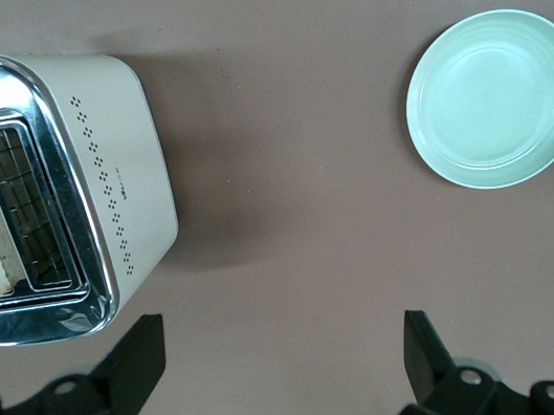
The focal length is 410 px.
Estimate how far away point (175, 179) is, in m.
0.51
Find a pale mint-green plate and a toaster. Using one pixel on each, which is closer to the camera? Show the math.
Pale mint-green plate: pixel (495, 97), depth ~ 46.7 cm
Toaster: pixel (74, 211), depth ~ 32.4 cm
Comparison: 32.4 < 46.7
Answer: toaster
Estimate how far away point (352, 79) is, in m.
0.47
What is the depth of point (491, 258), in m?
0.53
